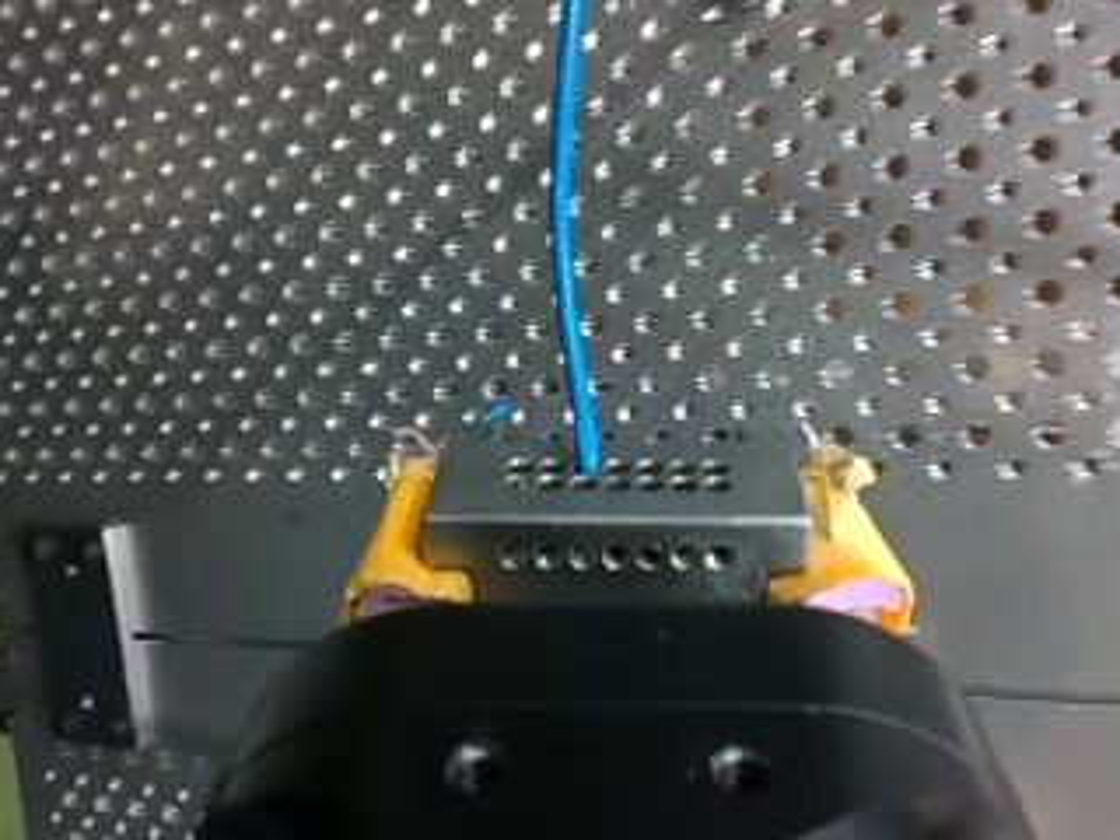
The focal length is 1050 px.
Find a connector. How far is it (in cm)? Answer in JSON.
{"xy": [670, 533], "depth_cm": 11.5}
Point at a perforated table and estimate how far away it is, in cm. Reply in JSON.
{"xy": [1009, 211], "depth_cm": 31.8}
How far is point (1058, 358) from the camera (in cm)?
32.2
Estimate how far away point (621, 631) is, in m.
0.088
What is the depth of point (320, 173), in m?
0.409
